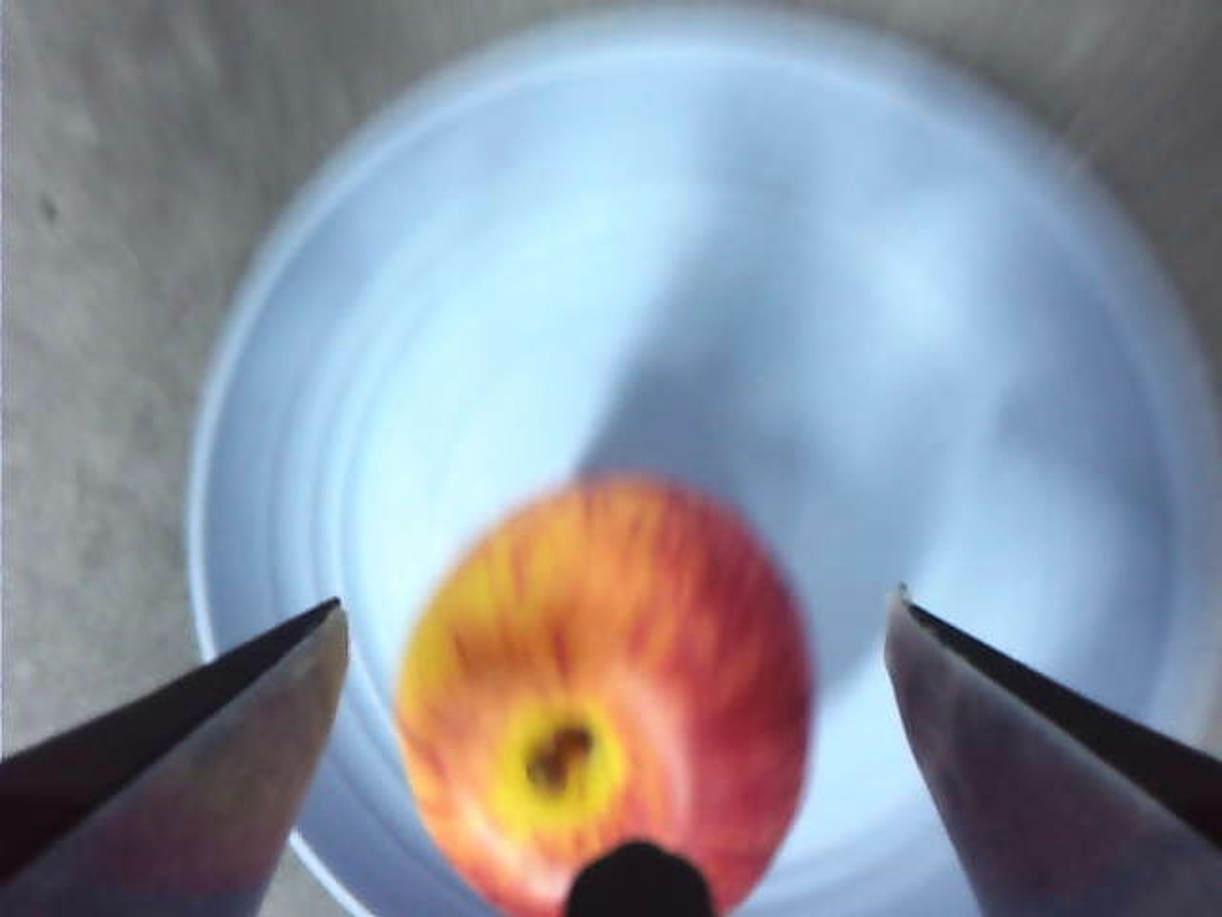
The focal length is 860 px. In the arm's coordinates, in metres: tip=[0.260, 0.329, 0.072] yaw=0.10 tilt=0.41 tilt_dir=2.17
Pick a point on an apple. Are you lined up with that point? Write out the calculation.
Apple: at (611, 688)
Spot straight below the gripper: (625, 622)
Offset right in the picture ≈ -0.001 m
Offset up in the picture ≈ -0.009 m
Picture right, in the arm's axes = (cos(yaw), sin(yaw)) = (cos(0.10), sin(0.10)) = (0.995, 0.100)
Picture up, in the arm's axes = (-sin(yaw), cos(yaw)) = (-0.100, 0.995)
Move = offset right × picture right + offset up × picture up = -0.001 × (0.995, 0.100) + (-0.009) × (-0.100, 0.995) = (0.000, -0.009) m
New position = tip + move = (0.260, 0.329) + (0.000, -0.009) = (0.260, 0.320) m
Distance to move = √(0.000² + (-0.009)²) = 0.009 m
Lined up (within 0.02 m)? 0.009 < 0.02, so yes
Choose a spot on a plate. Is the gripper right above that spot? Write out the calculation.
Plate: at (764, 289)
Spot straight below the gripper: (625, 622)
Offset right in the picture ≈ 0.018 m
Offset up in the picture ≈ 0.060 m
Picture right, in the arm's axes = (cos(yaw), sin(yaw)) = (cos(0.10), sin(0.10)) = (0.995, 0.100)
Picture up, in the arm's axes = (-sin(yaw), cos(yaw)) = (-0.100, 0.995)
Move = offset right × picture right + offset up × picture up = 0.018 × (0.995, 0.100) + 0.060 × (-0.100, 0.995) = (0.012, 0.061) m
New position = tip + move = (0.260, 0.329) + (0.012, 0.061) = (0.272, 0.390) m
Distance to move = √(0.012² + 0.061²) = 0.062 m
Lined up (within 0.02 m)? 0.062 ≥ 0.02, so no
